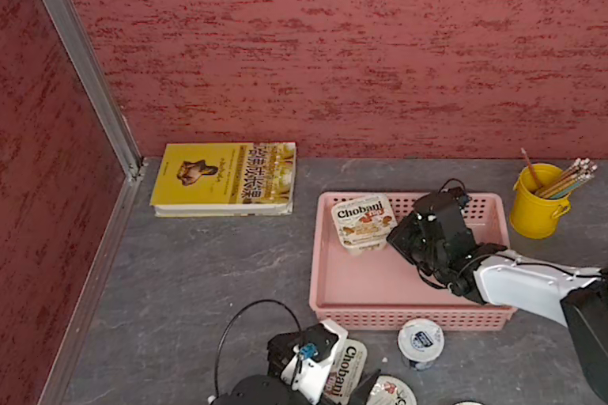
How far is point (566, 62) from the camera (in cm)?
107.8
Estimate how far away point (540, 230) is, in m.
1.095
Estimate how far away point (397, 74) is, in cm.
109.8
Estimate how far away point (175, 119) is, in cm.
119.4
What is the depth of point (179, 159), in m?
1.193
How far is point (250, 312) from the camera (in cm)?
56.2
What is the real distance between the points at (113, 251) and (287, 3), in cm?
58.6
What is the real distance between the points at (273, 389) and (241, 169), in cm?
68.0
